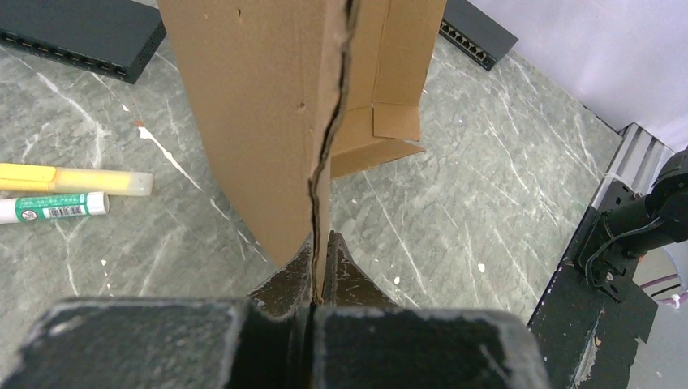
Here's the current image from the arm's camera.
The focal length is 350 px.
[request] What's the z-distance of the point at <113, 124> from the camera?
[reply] 34.8 centimeters
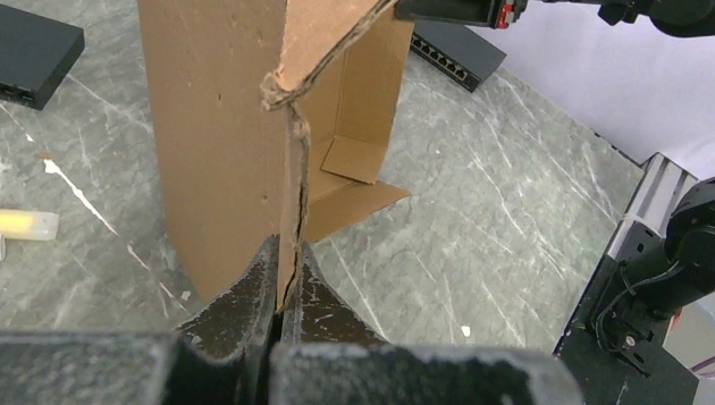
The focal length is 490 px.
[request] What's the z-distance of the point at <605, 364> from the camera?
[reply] 47.9 centimeters
